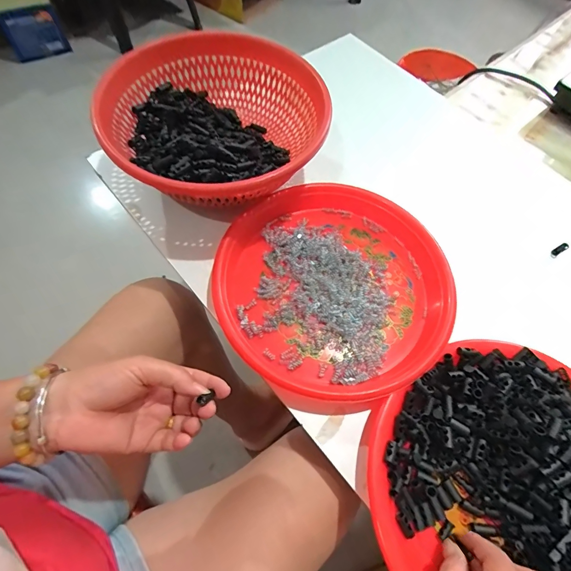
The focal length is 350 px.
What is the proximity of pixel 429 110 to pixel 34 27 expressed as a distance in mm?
1349

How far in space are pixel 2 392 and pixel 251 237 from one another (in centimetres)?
26.9

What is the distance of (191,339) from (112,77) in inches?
13.98

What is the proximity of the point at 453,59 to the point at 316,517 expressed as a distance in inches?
49.49

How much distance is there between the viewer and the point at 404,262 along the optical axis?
41.3 cm

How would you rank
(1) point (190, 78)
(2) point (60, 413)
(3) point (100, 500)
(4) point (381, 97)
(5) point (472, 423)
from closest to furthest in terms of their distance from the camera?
1. (2) point (60, 413)
2. (5) point (472, 423)
3. (3) point (100, 500)
4. (1) point (190, 78)
5. (4) point (381, 97)

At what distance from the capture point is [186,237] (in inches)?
16.26

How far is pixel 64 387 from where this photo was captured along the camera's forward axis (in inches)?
10.11

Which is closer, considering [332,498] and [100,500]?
[332,498]

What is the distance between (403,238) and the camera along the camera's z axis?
0.420 meters

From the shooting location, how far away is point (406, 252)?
41.8cm

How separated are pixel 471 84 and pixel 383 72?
7.45 inches

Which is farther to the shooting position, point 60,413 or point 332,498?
point 332,498

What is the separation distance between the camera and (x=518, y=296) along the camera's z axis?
0.603 meters

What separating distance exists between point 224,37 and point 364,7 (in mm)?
1616

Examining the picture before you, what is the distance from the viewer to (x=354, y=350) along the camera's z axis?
0.356 meters

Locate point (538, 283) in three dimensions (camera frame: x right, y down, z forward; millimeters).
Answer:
(428, -4, 584)

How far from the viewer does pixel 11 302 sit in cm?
112.7

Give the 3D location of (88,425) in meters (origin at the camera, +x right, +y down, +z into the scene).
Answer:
(-0.147, 0.105, 0.258)

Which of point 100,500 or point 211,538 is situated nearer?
point 211,538

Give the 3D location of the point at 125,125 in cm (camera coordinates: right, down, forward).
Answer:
(-18.8, -18.7, 40.5)

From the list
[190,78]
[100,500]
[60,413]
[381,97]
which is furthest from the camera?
[381,97]

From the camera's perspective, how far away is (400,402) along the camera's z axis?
0.323 metres
